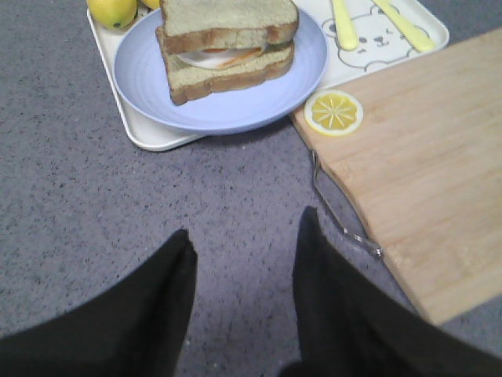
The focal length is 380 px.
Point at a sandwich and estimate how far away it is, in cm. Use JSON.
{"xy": [220, 45], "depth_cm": 37.5}
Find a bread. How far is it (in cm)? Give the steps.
Position in the image: (190, 82)
Edges: (164, 65), (278, 76)
Span in pixels = √((278 − 164)² + (76 − 65)²) = 115 px
Actual span ≈ 12.0 cm
Depth = focal length × actual span ÷ span in pixels = 380 × 12.0 ÷ 115 = 39.7 cm
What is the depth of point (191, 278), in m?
0.120
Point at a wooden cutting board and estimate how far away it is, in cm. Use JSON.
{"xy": [419, 170], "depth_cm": 34.1}
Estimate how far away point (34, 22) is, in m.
0.499
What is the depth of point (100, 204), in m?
0.352
